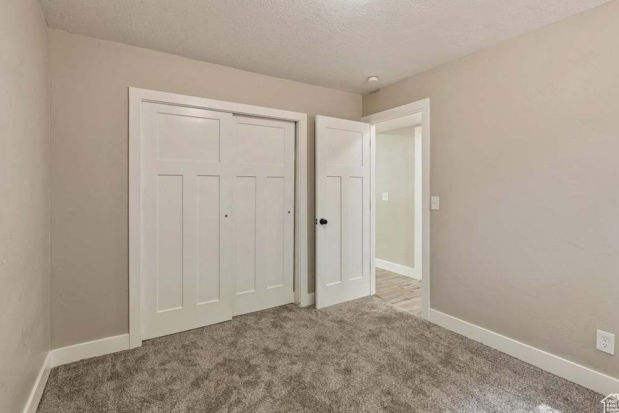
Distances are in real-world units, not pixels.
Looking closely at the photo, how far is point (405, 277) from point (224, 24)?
3876 mm

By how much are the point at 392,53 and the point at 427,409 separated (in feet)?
8.30

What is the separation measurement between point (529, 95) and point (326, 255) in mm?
2184

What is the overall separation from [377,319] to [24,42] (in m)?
3.16

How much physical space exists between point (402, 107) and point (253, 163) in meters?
1.61

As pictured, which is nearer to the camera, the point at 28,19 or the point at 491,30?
the point at 28,19

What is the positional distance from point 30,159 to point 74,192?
0.59 meters

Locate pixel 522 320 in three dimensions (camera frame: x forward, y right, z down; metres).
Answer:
(2.24, 1.57, 0.84)

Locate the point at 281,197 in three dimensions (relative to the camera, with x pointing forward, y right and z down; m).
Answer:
(3.19, -0.29, -0.09)

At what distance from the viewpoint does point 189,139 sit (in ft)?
8.63

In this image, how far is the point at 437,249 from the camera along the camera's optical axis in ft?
9.29

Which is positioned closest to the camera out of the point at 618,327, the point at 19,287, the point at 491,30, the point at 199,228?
the point at 19,287

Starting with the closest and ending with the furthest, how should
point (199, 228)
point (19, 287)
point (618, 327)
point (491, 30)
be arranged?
1. point (19, 287)
2. point (618, 327)
3. point (491, 30)
4. point (199, 228)

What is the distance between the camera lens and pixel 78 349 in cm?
221

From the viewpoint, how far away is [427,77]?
2.88 m

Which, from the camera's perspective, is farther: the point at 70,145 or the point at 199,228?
the point at 199,228

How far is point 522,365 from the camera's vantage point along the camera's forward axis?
216 centimetres

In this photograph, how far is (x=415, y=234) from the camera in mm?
4488

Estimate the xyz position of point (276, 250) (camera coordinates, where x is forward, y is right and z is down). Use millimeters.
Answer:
(3193, -342, 460)

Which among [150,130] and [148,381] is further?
[150,130]

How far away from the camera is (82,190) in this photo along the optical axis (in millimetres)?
2210

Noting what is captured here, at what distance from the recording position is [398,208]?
480 centimetres

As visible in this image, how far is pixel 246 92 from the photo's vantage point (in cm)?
291
